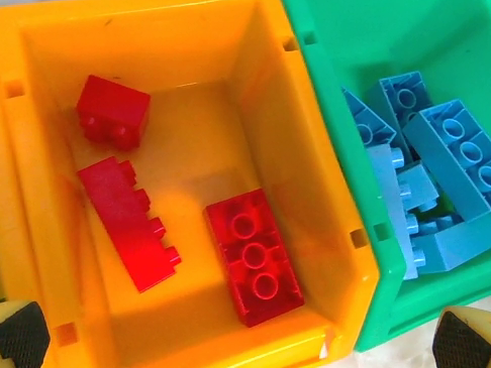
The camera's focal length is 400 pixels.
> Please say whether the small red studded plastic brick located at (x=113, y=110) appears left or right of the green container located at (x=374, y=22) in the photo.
Left
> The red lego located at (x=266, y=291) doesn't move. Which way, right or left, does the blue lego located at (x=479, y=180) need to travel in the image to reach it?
Left
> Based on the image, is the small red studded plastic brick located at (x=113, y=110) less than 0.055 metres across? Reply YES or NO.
YES
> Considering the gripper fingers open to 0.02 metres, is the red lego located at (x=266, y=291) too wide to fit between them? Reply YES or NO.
YES
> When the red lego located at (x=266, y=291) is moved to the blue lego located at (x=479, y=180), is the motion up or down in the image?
Up
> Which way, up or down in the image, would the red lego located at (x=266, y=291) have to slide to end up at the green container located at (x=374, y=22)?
Up
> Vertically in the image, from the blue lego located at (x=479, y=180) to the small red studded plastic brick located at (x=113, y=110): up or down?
Up
